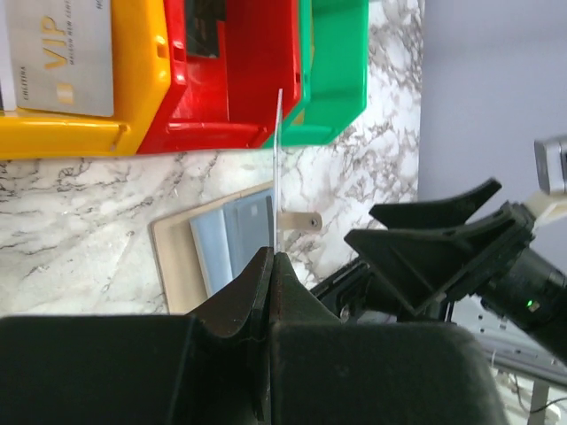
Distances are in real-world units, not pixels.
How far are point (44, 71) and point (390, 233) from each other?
24.8cm

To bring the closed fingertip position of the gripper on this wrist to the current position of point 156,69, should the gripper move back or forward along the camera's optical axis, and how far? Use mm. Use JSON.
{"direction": "forward", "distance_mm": 36}

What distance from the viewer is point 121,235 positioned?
262 mm

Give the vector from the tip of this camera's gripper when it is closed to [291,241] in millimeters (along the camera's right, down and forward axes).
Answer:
(13, 12, 282)

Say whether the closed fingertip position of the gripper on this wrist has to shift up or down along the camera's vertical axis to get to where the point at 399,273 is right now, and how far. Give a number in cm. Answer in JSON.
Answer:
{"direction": "down", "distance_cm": 2.6}

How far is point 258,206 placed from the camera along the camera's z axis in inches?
14.31

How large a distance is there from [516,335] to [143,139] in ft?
1.718

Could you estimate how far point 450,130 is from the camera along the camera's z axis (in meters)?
0.740

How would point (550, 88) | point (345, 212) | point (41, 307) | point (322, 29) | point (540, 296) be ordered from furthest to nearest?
1. point (550, 88)
2. point (345, 212)
3. point (322, 29)
4. point (540, 296)
5. point (41, 307)

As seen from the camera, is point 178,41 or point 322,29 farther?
point 322,29

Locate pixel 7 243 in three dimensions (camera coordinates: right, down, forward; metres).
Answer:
(-0.168, 0.016, 0.207)

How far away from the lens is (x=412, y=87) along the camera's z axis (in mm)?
689

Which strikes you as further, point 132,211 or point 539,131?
point 539,131

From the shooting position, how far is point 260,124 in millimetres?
302

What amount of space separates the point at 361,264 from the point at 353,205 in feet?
0.349

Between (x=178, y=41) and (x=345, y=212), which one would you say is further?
(x=345, y=212)

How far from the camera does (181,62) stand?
193 millimetres

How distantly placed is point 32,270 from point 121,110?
0.385 ft

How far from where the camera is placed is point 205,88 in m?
0.299

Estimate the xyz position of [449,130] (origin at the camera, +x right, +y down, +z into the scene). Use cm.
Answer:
(35.2, -18.5, 74.1)

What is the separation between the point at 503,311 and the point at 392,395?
11.91 inches

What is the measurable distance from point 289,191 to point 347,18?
0.641 feet

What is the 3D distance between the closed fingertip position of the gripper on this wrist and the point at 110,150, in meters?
0.135

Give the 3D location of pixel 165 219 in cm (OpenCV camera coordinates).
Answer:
(-10.0, 0.2, 28.7)

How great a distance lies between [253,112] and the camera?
305 mm

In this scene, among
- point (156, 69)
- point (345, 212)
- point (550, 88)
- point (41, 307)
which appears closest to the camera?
point (156, 69)

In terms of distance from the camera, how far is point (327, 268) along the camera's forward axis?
0.512 m
